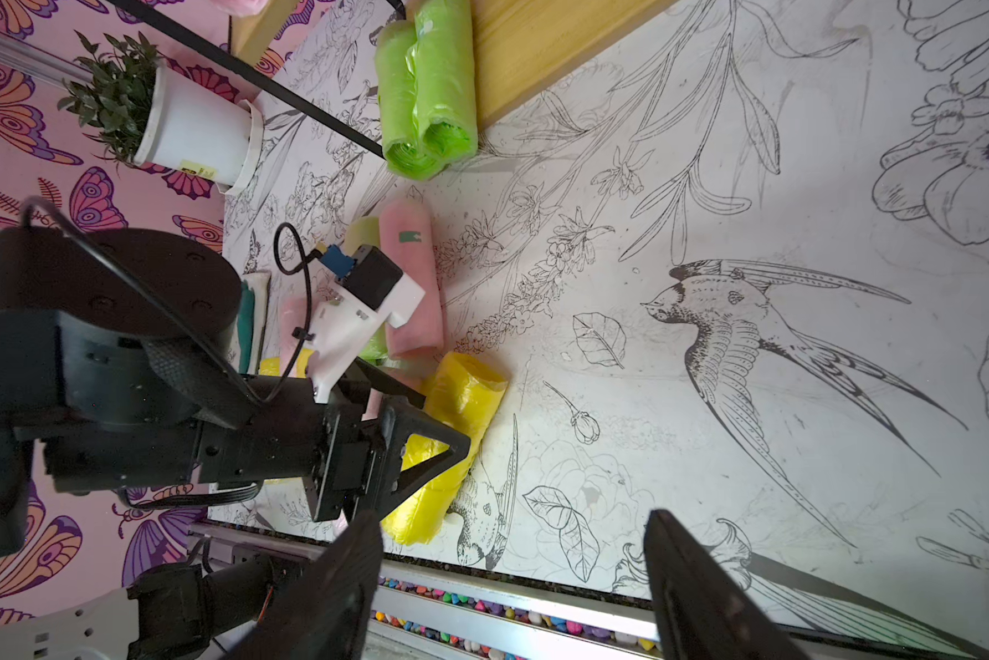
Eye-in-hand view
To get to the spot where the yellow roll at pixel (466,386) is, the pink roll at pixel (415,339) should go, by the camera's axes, 4.7 centimetres to the right, 3.2 centimetres down and 2.7 centimetres back.
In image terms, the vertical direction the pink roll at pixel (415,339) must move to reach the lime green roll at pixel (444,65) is up.
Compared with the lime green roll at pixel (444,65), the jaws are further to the right in the image.
